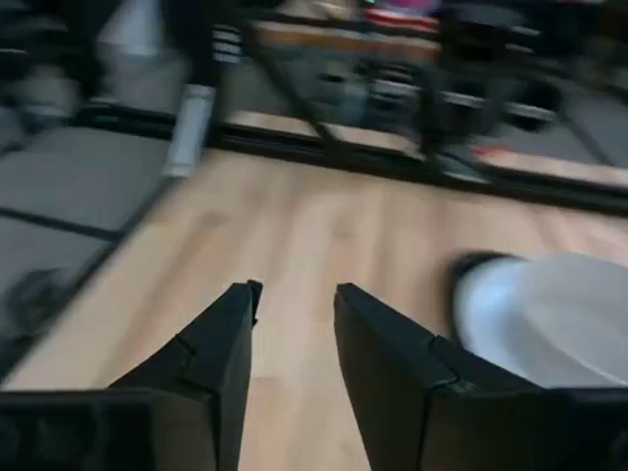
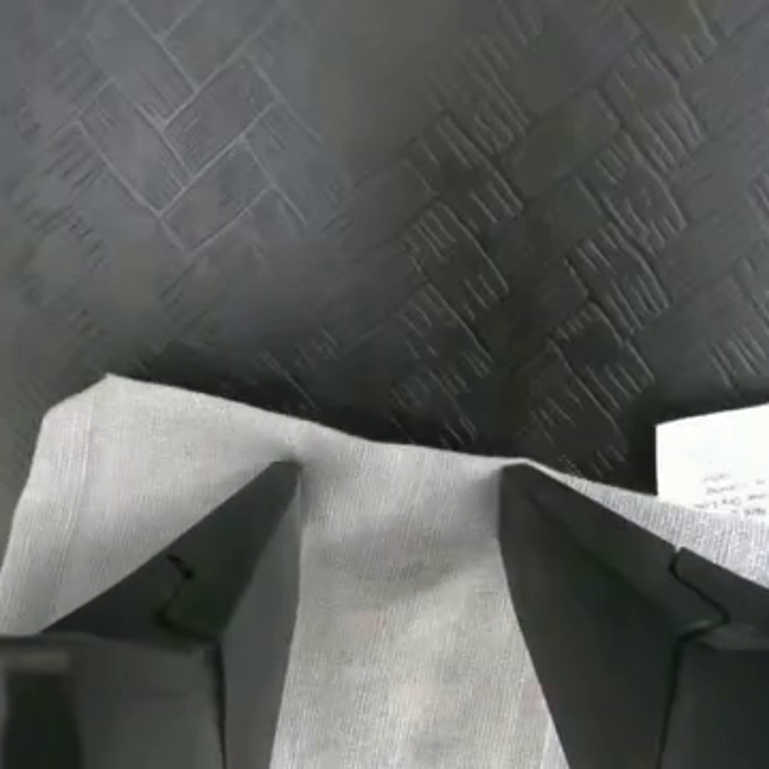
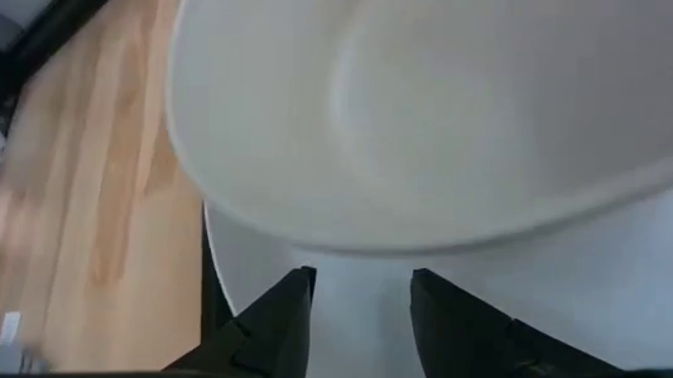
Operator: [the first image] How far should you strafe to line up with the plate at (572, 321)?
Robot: 28.1 centimeters right
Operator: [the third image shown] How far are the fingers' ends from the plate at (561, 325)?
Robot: 4.8 centimeters
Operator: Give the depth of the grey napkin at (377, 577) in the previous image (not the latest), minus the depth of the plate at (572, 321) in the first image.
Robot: -28.8 centimeters
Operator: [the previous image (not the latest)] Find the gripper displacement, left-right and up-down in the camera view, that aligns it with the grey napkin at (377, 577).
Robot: 0.7 centimeters left, 1.2 centimeters down
